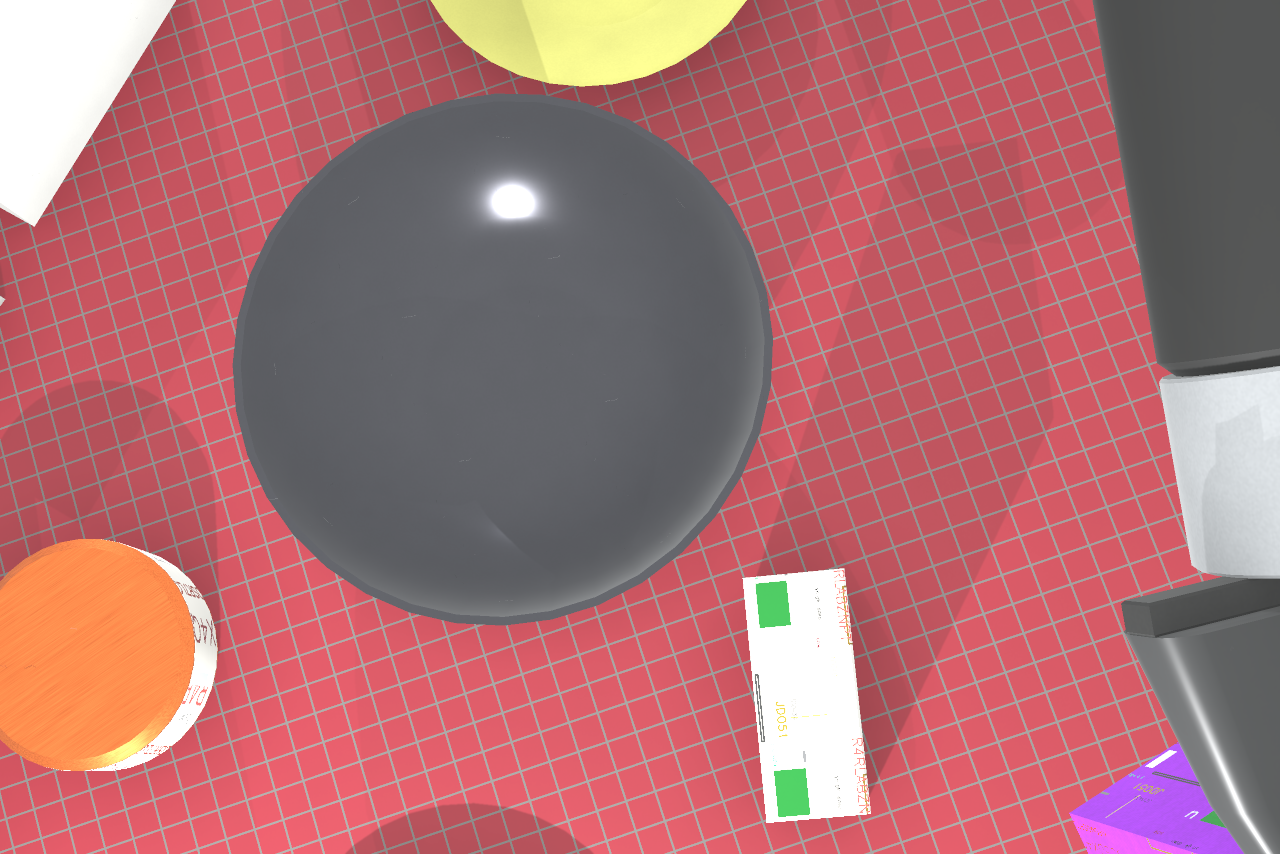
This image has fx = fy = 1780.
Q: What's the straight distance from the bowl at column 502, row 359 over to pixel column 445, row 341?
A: 2.4 cm.
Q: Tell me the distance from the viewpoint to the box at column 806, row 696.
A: 58.6 cm.
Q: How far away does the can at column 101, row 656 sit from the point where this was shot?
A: 65.0 cm.
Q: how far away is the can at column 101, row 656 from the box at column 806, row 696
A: 25.9 cm.
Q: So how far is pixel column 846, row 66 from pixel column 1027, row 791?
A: 28.7 cm.
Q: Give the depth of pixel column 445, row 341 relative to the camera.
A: 69.3 cm.
